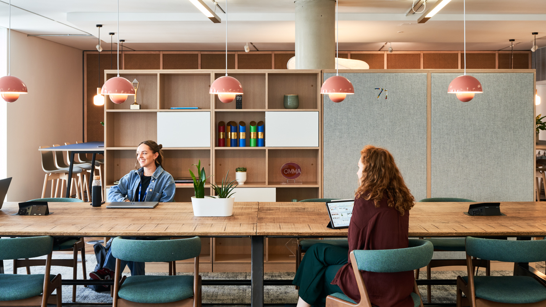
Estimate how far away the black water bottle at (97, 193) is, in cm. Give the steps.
Opposite edges: (96, 179), (96, 206)
Actual size ≈ 22.5 cm
Size in pixels = 206 − 179 = 27 px
Focal length ≈ 520 px
Depth = focal length × actual size ÷ size in pixels = 520 × 22.5 ÷ 27 = 433.3 cm
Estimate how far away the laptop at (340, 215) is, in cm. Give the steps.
Opposite edges: (339, 199), (339, 228)
Actual size ≈ 20.0 cm
Size in pixels = 228 − 199 = 29 px
Depth = focal length × actual size ÷ size in pixels = 520 × 20.0 ÷ 29 = 358.6 cm
